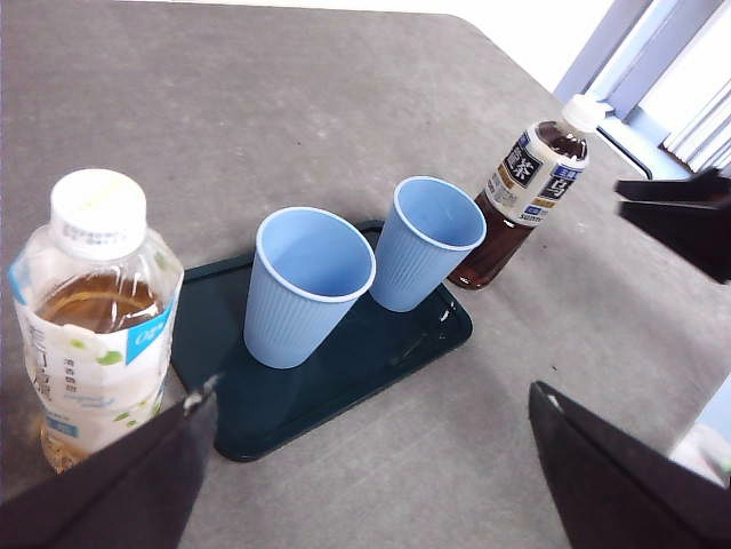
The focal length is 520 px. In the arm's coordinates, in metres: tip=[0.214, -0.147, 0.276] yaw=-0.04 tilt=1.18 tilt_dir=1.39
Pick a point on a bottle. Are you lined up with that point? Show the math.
Bottle: at (95, 279)
Where the gripper would land if lowered straight down: below the image
Gap right in the image ≈ -0.091 m
Gap up in the image ≈ 0.072 m
Image right, in the arm's axes = (cos(yaw), sin(yaw)) = (cos(-0.04), sin(-0.04)) = (0.999, -0.040)
Image up, in the arm's axes = (-sin(yaw), cos(yaw)) = (0.040, 0.999)
Move = gap right · image right + gap up · image up = -0.091 · (0.999, -0.040) + 0.072 · (0.040, 0.999) = (-0.088, 0.076) m
Target = tip + move = (0.214, -0.147) + (-0.088, 0.076) = (0.126, -0.071) m
Length of the move = √((-0.088)² + 0.076²) = 0.116 m
Lined up (within 0.02 m)? 0.116 ≥ 0.02, so no
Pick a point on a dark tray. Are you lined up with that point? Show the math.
Dark tray: at (377, 345)
Where the gripper would land if lowered straight down: below the image
Gap right in the image ≈ 0.080 m
Gap up in the image ≈ 0.215 m
Image right, in the arm's axes = (cos(yaw), sin(yaw)) = (cos(-0.04), sin(-0.04)) = (0.999, -0.040)
Image up, in the arm's axes = (-sin(yaw), cos(yaw)) = (0.040, 0.999)
Move = gap right · image right + gap up · image up = 0.080 · (0.999, -0.040) + 0.215 · (0.040, 0.999) = (0.089, 0.212) m
Target = tip + move = (0.214, -0.147) + (0.089, 0.212) = (0.303, 0.065) m
Length of the move = √(0.089² + 0.212²) = 0.230 m
Lined up (within 0.02 m)? 0.230 ≥ 0.02, so no
